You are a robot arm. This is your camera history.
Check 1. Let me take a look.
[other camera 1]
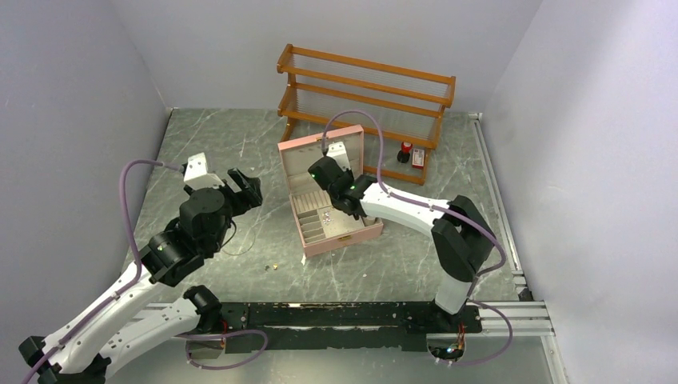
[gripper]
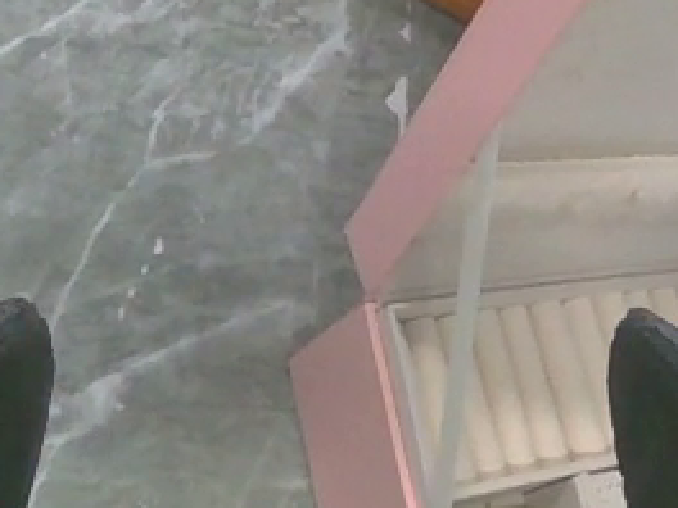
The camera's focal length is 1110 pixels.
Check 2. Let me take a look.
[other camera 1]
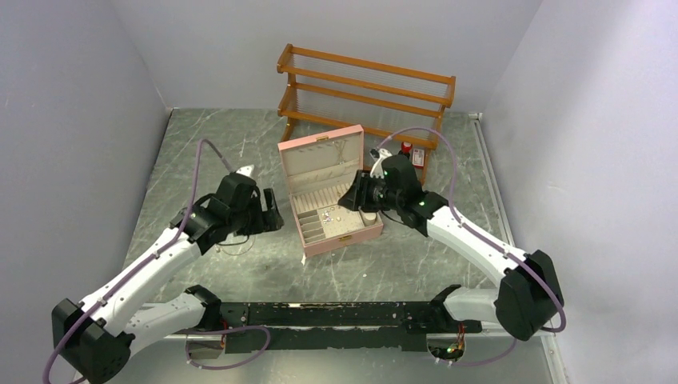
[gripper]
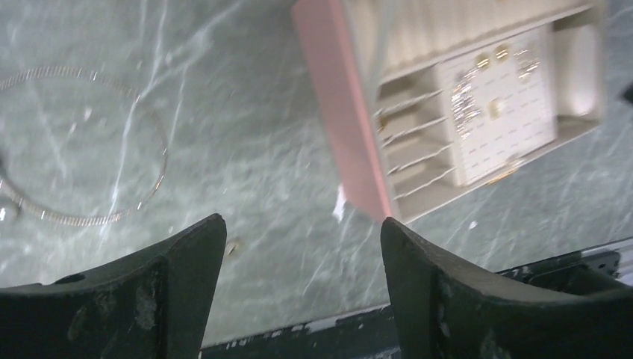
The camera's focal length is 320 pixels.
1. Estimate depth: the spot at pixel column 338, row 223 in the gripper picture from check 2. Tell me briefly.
Estimated at 12.3 inches.
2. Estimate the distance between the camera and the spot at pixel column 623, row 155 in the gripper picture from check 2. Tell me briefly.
Close to 17.8 inches.
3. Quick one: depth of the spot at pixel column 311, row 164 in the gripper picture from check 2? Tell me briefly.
Roughly 11.4 inches from the viewpoint.
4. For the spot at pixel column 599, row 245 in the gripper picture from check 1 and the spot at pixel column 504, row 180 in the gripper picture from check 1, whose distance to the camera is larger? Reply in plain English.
The spot at pixel column 599, row 245 in the gripper picture from check 1.
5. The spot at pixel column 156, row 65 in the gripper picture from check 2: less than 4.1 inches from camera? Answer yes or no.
no
